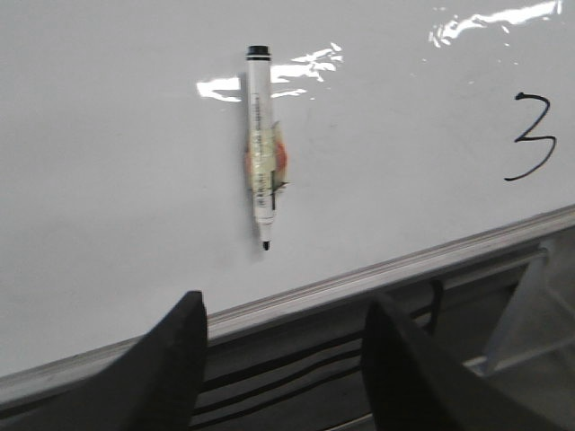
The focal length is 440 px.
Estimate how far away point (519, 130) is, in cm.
36.1
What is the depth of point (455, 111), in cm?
34.4
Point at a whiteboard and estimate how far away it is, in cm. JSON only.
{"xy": [127, 206], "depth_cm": 30.0}
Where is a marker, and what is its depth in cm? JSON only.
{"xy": [262, 145], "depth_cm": 29.0}
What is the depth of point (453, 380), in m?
0.076
